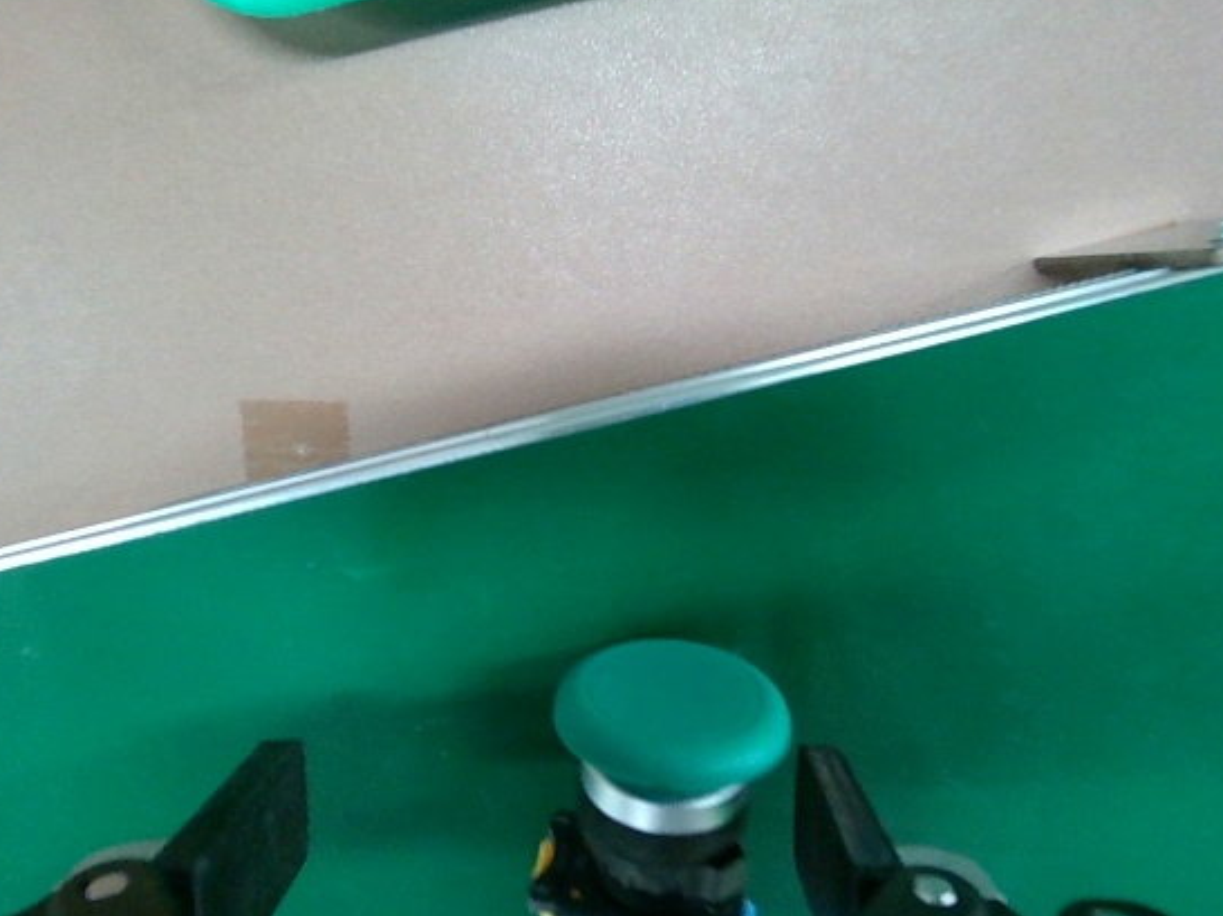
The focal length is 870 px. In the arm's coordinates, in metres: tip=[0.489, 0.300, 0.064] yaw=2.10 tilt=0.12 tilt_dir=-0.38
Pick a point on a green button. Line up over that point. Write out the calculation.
Green button: pixel (673, 720)
Going straight down, the gripper lands at: (560, 769)
Gap right in the picture ≈ 0.022 m
Gap up in the picture ≈ 0.020 m
Picture right, in the arm's axes = (cos(yaw), sin(yaw)) = (cos(2.10), sin(2.10)) = (-0.505, 0.863)
Picture up, in the arm's axes = (-sin(yaw), cos(yaw)) = (-0.863, -0.505)
Move = gap right × picture right + gap up × picture up = 0.022 × (-0.505, 0.863) + 0.020 × (-0.863, -0.505) = (-0.028, 0.009) m
New position = tip + move = (0.489, 0.300) + (-0.028, 0.009) = (0.461, 0.309) m
Distance to move = √((-0.028)² + 0.009²) = 0.029 m
Lined up already (within 0.02 m)? 0.029 ≥ 0.02, so no
